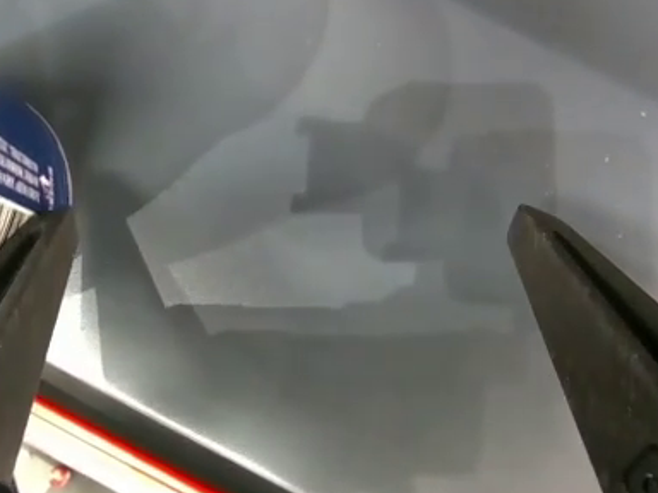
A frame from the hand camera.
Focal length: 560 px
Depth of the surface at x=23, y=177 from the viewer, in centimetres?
10.2 centimetres
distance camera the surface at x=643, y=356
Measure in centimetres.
9.1 centimetres
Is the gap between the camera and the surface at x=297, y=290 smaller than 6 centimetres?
no
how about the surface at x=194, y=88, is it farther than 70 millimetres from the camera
yes
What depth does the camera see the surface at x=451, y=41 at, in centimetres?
15.5 centimetres
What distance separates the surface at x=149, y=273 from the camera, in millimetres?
136 millimetres
